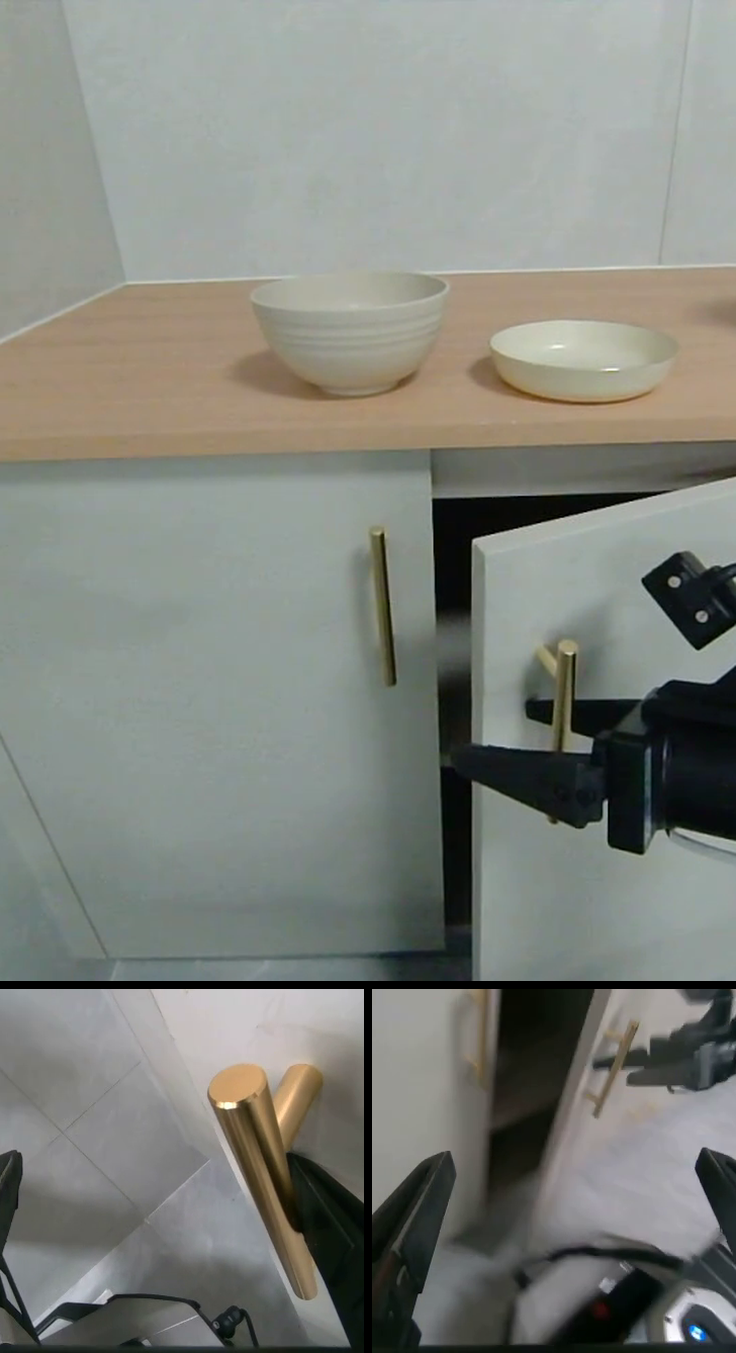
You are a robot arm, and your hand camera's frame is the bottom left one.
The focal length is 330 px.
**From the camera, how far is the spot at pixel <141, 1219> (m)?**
0.834 m

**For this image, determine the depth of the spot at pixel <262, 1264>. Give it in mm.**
762 mm

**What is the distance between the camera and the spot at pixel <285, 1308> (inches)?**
27.5 in

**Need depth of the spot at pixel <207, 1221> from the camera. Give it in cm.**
87.1 cm

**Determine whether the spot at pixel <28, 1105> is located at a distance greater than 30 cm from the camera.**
yes

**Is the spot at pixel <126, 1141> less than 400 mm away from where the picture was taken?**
no

